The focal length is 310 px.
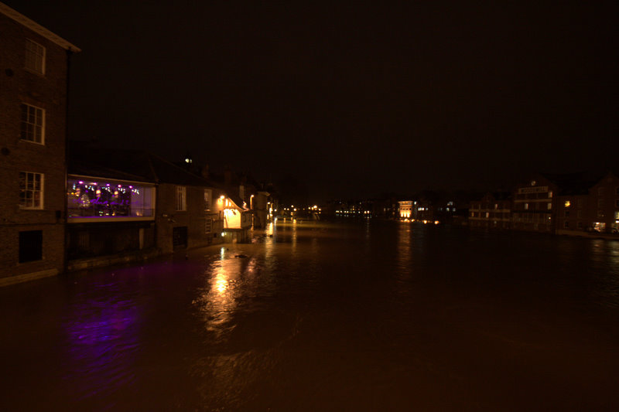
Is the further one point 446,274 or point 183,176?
point 183,176

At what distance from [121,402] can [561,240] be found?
58.6m

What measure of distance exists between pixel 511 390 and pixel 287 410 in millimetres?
4651

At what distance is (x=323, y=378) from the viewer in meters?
6.78

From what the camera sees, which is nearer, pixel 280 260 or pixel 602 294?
pixel 602 294

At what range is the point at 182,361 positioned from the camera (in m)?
7.39

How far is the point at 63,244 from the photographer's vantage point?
15.7 meters

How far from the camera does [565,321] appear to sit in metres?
11.2

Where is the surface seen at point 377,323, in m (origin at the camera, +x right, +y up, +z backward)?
(2.24, -3.90, -10.40)

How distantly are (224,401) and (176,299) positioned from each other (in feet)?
24.3

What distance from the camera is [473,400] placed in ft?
20.0

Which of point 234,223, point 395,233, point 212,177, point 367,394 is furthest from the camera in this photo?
point 395,233

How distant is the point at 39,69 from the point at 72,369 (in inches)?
579

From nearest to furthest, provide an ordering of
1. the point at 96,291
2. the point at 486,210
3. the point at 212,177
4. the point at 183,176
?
the point at 96,291
the point at 183,176
the point at 212,177
the point at 486,210

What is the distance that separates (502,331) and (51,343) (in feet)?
42.4

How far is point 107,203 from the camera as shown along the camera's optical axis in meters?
20.5

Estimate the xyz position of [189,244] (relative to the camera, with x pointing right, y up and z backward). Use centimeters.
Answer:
(-987, -317, -2577)

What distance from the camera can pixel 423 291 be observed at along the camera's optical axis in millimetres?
15000

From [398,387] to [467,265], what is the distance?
19.4 meters

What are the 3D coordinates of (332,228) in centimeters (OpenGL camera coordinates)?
(467, -459, -6425)

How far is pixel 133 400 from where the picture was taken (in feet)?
19.3

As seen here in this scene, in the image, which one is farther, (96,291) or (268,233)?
(268,233)

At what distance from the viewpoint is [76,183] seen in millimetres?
18969
